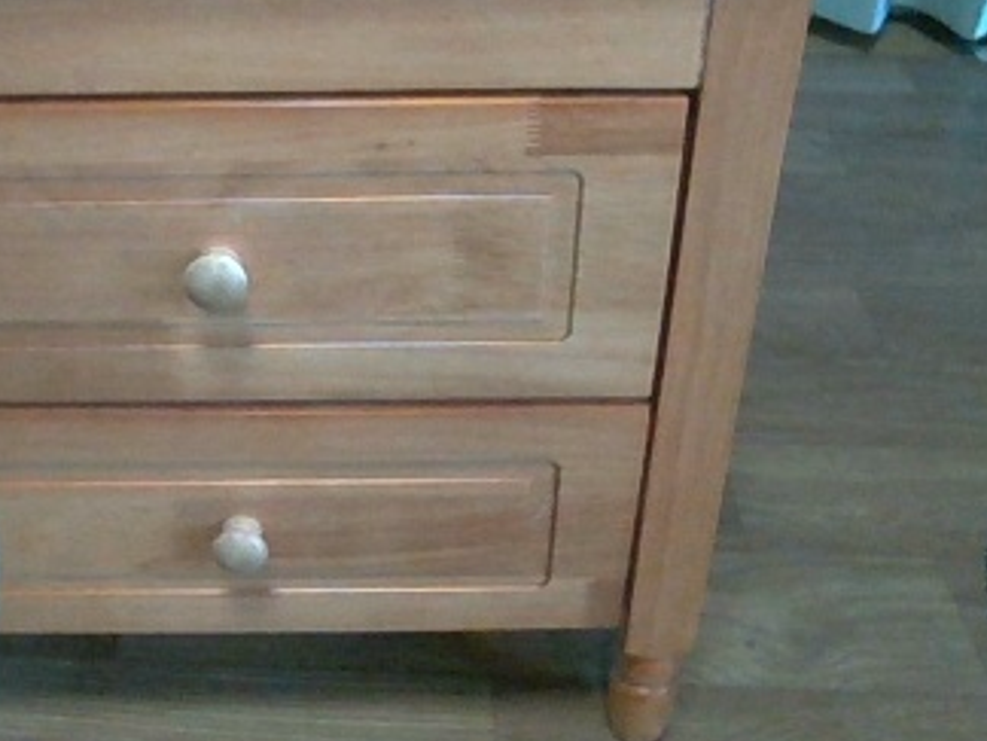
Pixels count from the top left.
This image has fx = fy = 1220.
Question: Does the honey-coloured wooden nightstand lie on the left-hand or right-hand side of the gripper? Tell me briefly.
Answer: Left.

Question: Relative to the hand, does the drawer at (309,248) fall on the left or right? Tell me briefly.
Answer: Left, that's it.

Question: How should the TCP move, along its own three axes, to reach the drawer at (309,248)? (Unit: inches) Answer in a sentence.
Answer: It's 1.3 inches left, 7.0 inches down and 13.7 inches forward in the gripper's frame.

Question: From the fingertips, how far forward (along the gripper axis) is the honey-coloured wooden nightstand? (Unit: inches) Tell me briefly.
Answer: 13.6 inches forward.

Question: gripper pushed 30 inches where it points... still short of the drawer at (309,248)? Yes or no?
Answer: no

